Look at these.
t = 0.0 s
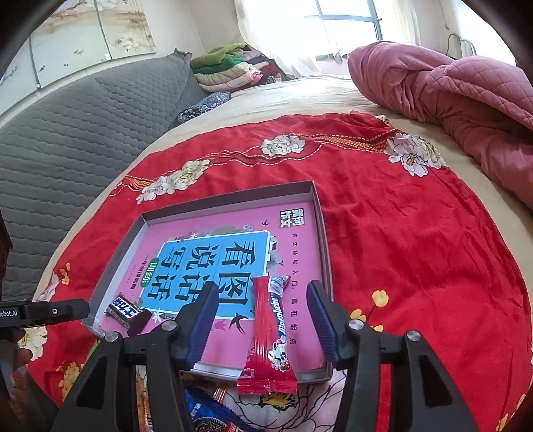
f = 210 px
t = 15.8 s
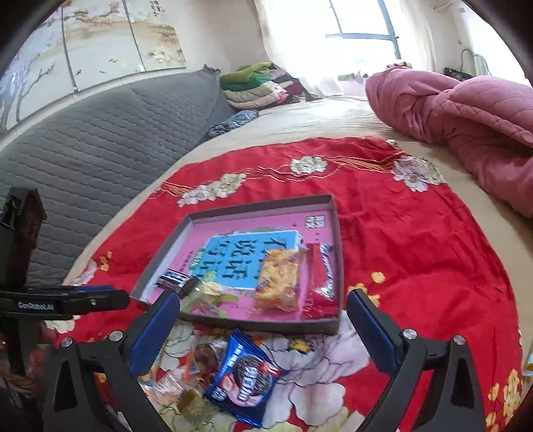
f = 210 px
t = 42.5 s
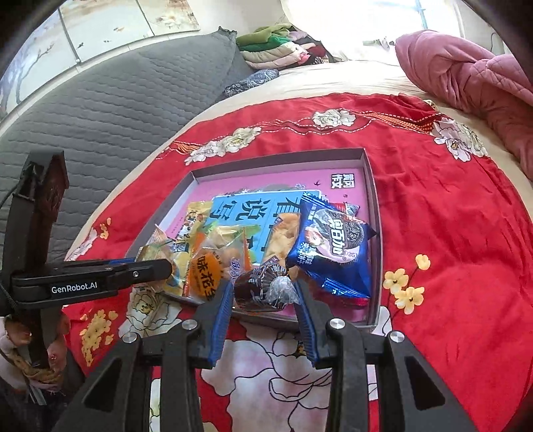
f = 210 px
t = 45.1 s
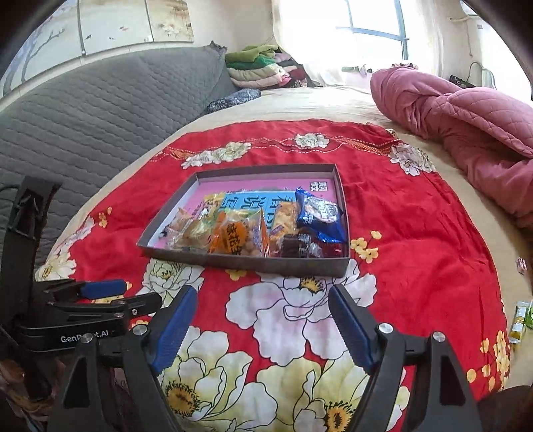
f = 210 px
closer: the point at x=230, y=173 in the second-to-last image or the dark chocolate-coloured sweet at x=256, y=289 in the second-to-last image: the dark chocolate-coloured sweet at x=256, y=289 in the second-to-last image
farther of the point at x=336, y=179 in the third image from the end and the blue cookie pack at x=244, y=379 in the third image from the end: the point at x=336, y=179 in the third image from the end
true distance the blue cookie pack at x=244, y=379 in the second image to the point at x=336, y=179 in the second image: 0.393 meters
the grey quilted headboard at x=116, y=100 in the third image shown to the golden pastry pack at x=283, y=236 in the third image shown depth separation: 0.376 meters
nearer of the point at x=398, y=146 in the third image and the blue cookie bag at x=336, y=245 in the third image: the blue cookie bag at x=336, y=245 in the third image
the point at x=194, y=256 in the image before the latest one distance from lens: 0.177 meters
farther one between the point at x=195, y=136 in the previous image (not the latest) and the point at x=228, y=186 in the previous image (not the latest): the point at x=195, y=136 in the previous image (not the latest)
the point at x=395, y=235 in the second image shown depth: 0.253 meters
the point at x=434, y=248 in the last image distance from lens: 0.222 meters
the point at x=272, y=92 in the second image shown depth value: 1.526 meters
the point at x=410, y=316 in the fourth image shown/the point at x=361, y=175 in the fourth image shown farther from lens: the point at x=361, y=175 in the fourth image shown
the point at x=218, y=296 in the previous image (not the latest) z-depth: 0.101 meters
